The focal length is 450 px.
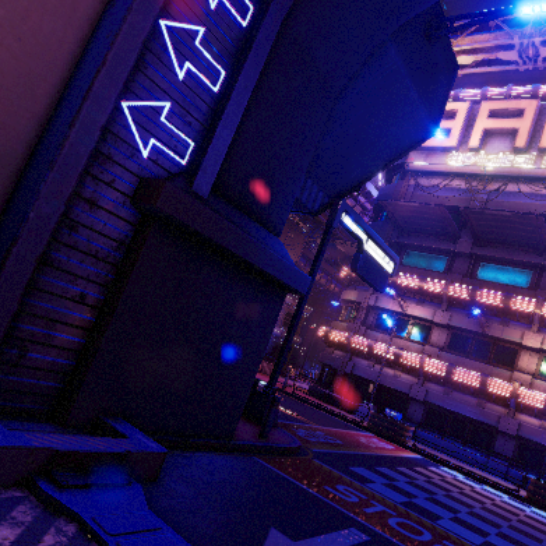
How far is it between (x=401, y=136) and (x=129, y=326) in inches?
436

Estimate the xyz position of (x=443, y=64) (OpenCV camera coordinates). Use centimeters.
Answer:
(555, -674, 1427)

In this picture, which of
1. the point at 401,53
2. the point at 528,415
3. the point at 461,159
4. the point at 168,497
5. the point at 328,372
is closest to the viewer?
the point at 168,497

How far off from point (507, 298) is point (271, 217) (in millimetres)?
19285

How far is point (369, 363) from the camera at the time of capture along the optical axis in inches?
1105

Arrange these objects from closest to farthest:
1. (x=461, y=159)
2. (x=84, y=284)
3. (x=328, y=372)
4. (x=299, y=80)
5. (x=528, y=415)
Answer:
(x=84, y=284) < (x=299, y=80) < (x=528, y=415) < (x=461, y=159) < (x=328, y=372)

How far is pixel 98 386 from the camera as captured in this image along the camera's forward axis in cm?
697

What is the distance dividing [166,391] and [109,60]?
5308 millimetres

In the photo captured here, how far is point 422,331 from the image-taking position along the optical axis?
90.7 ft

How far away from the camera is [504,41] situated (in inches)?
1024

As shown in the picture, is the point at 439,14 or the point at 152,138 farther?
the point at 439,14

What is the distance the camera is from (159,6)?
6747mm

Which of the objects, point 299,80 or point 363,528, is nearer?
point 363,528

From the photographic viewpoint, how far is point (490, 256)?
26195 mm

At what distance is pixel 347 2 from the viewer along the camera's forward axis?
952 cm

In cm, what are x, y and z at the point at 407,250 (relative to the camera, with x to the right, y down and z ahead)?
(925, -153, 3018)

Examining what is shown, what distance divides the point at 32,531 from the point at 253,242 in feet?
18.2

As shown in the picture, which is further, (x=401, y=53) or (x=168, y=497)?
(x=401, y=53)

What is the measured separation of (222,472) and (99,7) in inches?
305

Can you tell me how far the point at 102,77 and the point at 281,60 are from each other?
13.7 feet

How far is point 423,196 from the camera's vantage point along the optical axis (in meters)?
30.1

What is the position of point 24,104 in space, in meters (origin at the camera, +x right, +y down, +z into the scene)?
(-3.40, -2.32, 6.38)

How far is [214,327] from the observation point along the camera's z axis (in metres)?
8.57
